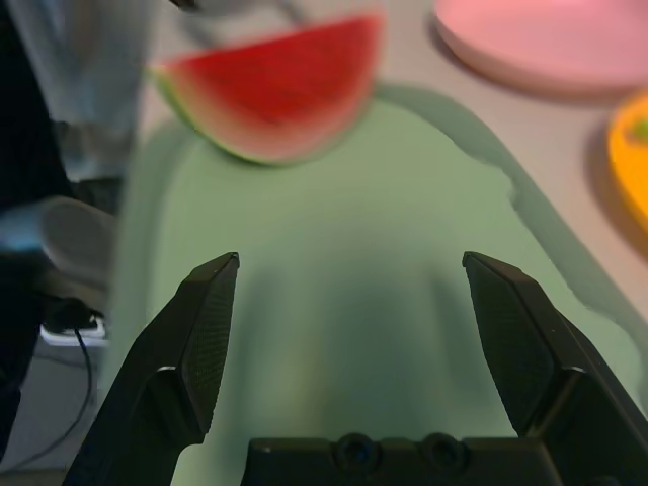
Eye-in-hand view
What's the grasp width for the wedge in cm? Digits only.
6.3
